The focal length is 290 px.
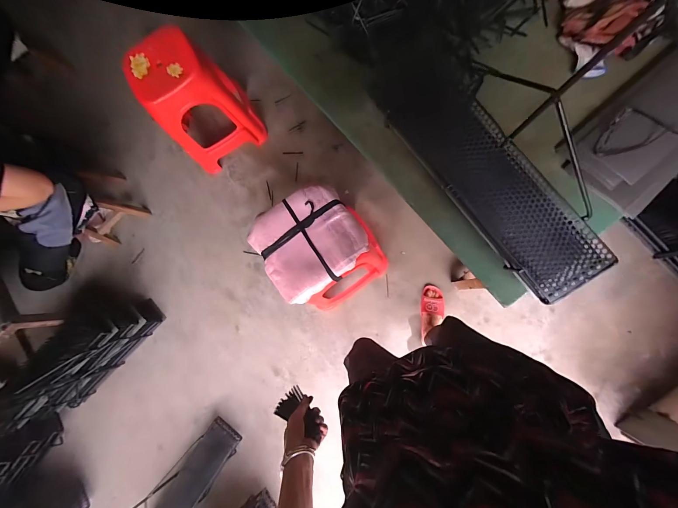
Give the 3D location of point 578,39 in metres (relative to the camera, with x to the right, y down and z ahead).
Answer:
(0.593, -0.531, 0.726)

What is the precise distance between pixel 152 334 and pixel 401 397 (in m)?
1.449

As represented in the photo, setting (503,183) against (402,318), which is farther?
(402,318)

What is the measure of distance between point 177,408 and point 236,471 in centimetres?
40.7

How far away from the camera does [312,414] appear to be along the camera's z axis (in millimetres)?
601

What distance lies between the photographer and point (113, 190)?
1508 millimetres

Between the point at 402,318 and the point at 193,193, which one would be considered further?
the point at 193,193

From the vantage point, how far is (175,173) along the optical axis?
5.089 feet

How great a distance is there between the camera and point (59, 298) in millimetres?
1224

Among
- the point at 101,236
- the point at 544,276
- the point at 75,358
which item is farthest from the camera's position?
the point at 101,236

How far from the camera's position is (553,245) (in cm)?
58.6

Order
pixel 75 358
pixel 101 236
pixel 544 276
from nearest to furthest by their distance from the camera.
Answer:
pixel 544 276 < pixel 75 358 < pixel 101 236

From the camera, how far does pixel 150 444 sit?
4.610 feet

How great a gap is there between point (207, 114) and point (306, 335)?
1.280m

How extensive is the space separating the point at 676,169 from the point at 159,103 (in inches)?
60.32

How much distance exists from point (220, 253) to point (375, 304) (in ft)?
2.576

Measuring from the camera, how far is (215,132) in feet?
5.533

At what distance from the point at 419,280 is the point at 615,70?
0.881 meters

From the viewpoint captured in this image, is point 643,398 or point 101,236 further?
point 101,236

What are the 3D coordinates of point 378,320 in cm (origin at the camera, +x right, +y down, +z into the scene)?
(18.1, 30.1, 132.6)

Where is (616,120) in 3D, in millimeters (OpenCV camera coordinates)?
(638, -307, 675)

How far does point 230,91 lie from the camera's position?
50.17 inches

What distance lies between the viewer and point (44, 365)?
1.061 m
